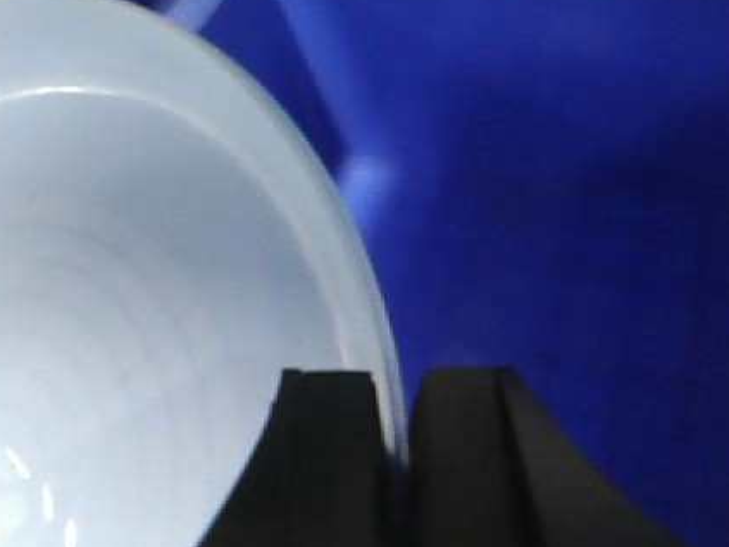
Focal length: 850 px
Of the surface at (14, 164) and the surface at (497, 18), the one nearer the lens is the surface at (14, 164).
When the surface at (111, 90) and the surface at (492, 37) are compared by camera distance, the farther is the surface at (492, 37).
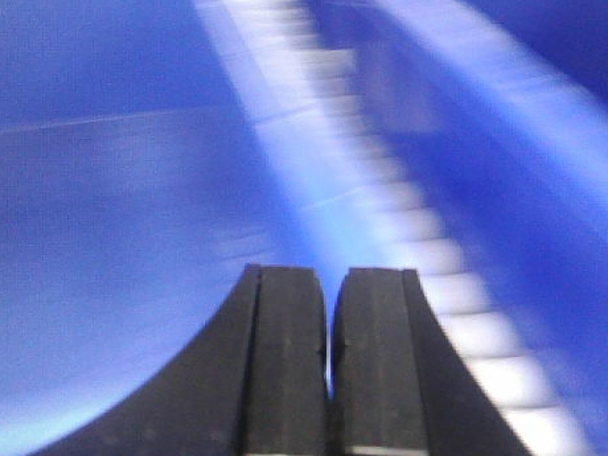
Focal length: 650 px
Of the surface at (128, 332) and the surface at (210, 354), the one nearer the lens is the surface at (210, 354).
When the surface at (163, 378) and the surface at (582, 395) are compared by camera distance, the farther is the surface at (582, 395).
